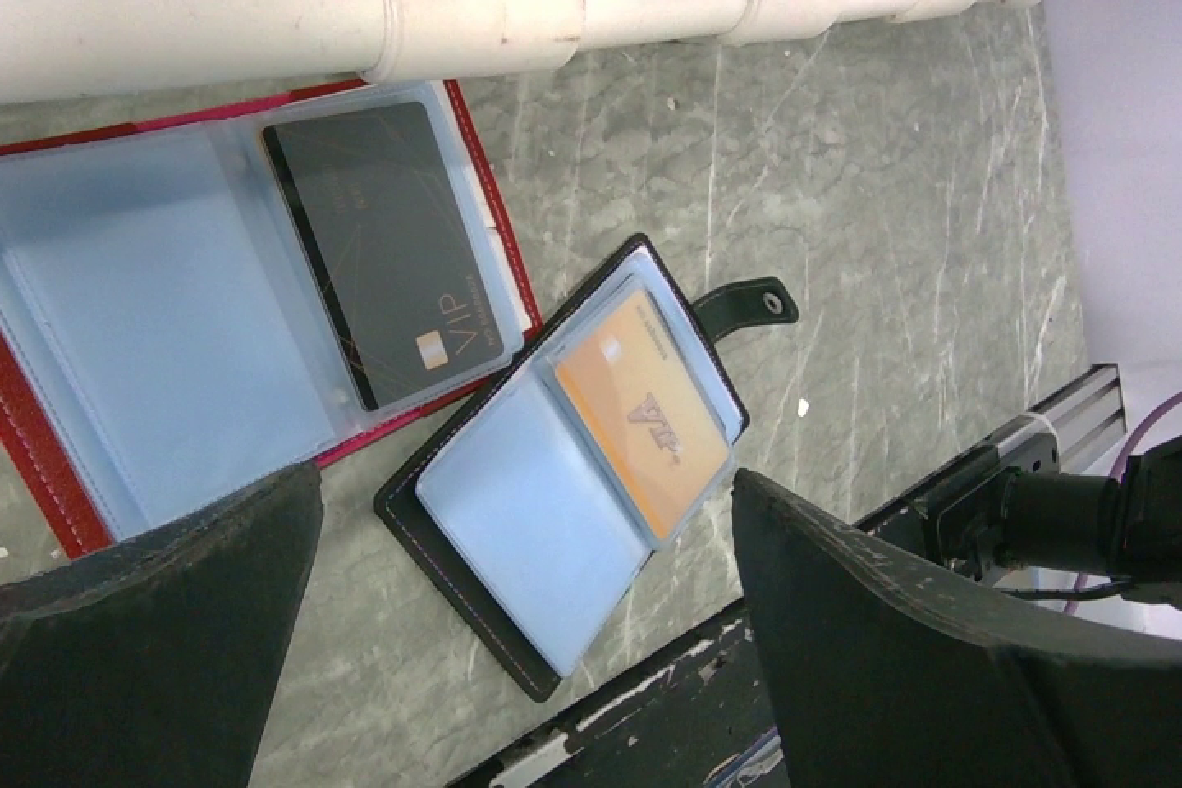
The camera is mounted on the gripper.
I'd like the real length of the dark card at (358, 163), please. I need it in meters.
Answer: The estimated length of the dark card at (358, 163) is 0.085 m.
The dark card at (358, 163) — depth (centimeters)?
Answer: The range from the camera to the dark card at (358, 163) is 21.2 cm.
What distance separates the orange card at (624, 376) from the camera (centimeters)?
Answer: The orange card at (624, 376) sits 27.0 cm from the camera.
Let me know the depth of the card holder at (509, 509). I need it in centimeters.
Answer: The card holder at (509, 509) sits 24.2 cm from the camera.
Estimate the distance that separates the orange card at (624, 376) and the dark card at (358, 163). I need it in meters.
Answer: Straight-line distance, the orange card at (624, 376) to the dark card at (358, 163): 0.120 m.
